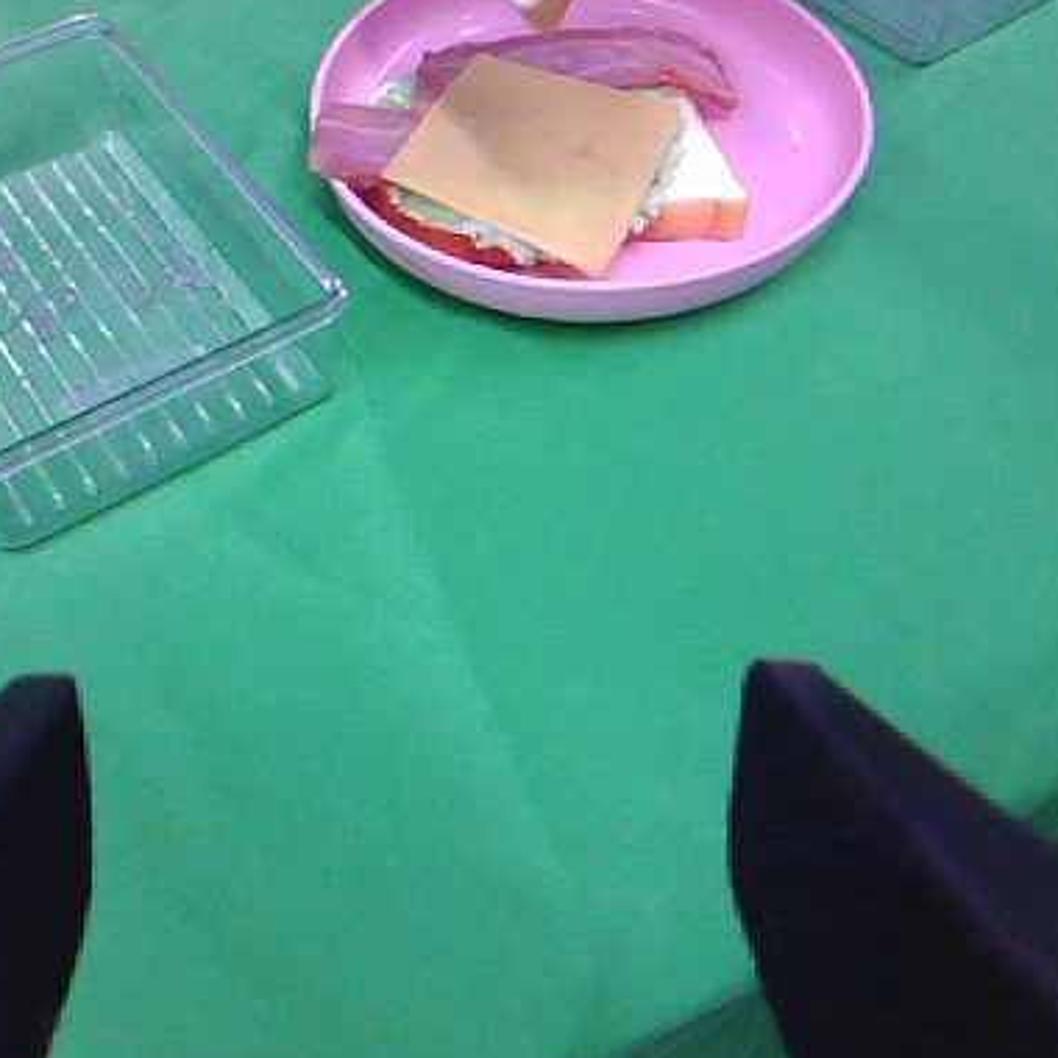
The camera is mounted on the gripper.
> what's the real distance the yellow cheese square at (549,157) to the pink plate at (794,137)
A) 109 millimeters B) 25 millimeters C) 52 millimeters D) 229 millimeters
A
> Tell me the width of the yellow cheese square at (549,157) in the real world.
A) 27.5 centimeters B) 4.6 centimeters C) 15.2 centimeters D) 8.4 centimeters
D
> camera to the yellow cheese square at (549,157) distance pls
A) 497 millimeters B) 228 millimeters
A
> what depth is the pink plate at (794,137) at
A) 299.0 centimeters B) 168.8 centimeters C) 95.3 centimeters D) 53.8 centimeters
D
